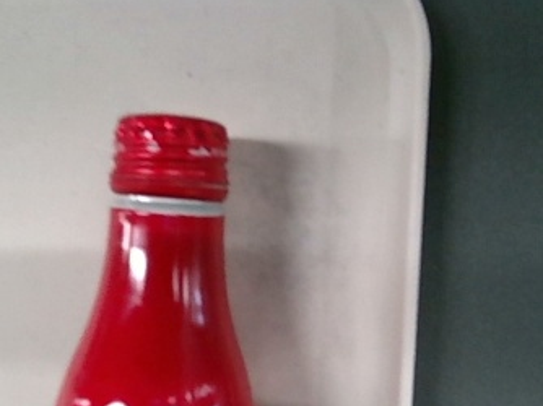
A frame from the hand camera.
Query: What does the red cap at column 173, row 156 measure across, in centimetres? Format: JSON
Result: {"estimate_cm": 2.6}
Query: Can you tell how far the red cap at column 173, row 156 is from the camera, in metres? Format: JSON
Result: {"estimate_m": 0.141}
